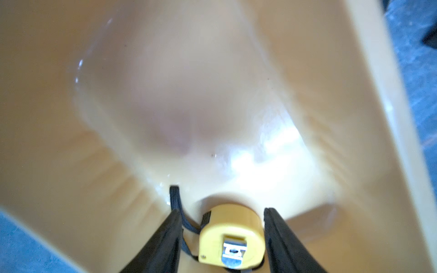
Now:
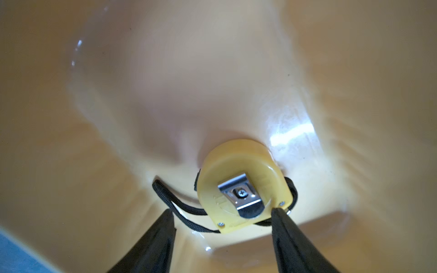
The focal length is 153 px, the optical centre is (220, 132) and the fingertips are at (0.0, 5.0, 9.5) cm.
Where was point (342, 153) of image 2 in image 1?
[323, 149]
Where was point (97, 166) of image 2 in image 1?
[101, 169]
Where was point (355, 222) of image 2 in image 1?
[341, 213]
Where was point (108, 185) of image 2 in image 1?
[111, 185]
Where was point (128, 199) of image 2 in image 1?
[129, 199]
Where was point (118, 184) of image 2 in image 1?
[120, 185]
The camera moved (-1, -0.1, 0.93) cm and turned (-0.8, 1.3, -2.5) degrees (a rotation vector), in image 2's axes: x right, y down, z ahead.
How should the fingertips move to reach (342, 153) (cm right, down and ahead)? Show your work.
Same point in image 1: (323, 149)
Lens distortion: small
Corrected for the turn = (323, 149) rotated by (0.8, -1.3, 2.5) degrees = (317, 151)
Disparity in x = 317 - 342 = -25 px
Pixels from centre = 317 - 220 = 97 px
Depth = (focal length * move right - pixels from centre * move ahead) / disparity = (153 * (-1) - 97 * 0.93) / (-25) = (-153 - 90.21) / (-25) = -243.21 / (-25) = 9.7 cm
Right of the camera = (x - centre x) * depth / focal length = (342 - 220) * 9.7 / 153 = 7.7 cm
Down from the camera = (y - centre y) * depth / focal length = (153 - 132) * 9.7 / 153 = 1.3 cm
Offset = (right, down, depth) - fingertips = (7.7, 1.3, 9.7) - (0.0, 5.0, 9.5) = (7.7, -3.7, 0.2) cm
Between the fingers? no
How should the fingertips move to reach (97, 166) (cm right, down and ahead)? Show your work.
Same point in image 1: (101, 169)
Lens distortion: small
Corrected for the turn = (101, 169) rotated by (0.8, -1.3, 2.5) degrees = (94, 162)
Disparity in y = 162 - 166 = -4 px, too small to triangulate
Depth by eye: about 10.6 cm
Right of the camera = (x - centre x) * depth / focal length = (97 - 220) * 10.6 / 153 = -8.5 cm
Down from the camera = (y - centre y) * depth / focal length = (166 - 132) * 10.6 / 153 = 2.4 cm
Offset = (right, down, depth) - fingertips = (-8.5, 2.4, 10.6) - (0.0, 5.0, 9.5) = (-8.5, -2.6, 1.1) cm
Between the fingers? no
